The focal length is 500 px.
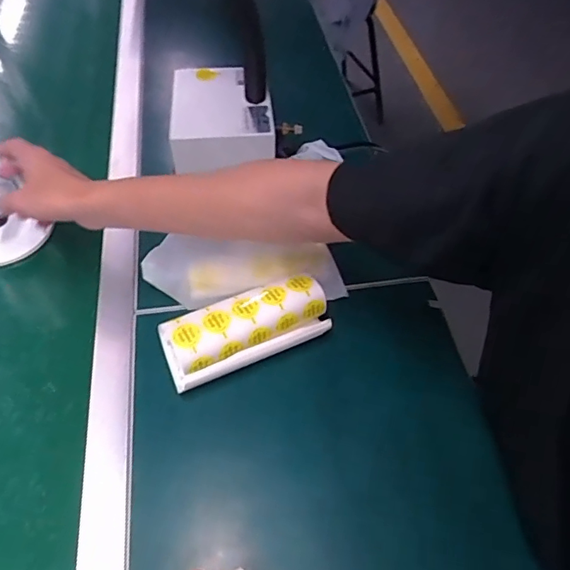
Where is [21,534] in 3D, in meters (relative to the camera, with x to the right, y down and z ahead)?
(-0.225, 0.212, 0.425)

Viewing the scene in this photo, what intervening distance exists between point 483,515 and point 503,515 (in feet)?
0.056

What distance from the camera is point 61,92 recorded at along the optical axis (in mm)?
1835

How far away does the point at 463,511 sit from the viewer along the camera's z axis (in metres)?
0.453

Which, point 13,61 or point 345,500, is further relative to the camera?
point 13,61

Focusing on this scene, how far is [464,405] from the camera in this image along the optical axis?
50.4cm

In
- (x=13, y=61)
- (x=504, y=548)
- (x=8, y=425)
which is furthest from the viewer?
(x=13, y=61)

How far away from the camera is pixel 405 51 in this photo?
2.086 meters

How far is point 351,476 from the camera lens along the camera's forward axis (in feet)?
1.567

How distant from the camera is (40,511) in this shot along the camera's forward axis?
439 millimetres

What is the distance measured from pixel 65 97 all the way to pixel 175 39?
40.95 inches

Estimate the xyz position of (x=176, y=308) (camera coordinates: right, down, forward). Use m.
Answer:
(-0.124, 0.027, 0.570)

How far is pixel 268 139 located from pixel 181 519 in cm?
42.4

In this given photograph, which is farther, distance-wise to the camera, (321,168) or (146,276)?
(146,276)

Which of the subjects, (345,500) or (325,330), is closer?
(345,500)

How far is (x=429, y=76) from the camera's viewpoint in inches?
87.53

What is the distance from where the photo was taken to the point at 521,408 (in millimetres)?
493

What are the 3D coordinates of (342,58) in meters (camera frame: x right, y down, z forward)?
(0.207, -0.814, 1.792)

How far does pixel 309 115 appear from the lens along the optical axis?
1050 mm

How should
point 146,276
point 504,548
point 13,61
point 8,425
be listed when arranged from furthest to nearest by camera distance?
point 13,61 > point 146,276 > point 8,425 > point 504,548

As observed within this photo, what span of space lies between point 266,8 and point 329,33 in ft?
2.251

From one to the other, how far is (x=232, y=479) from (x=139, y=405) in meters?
0.118

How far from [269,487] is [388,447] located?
12.2cm
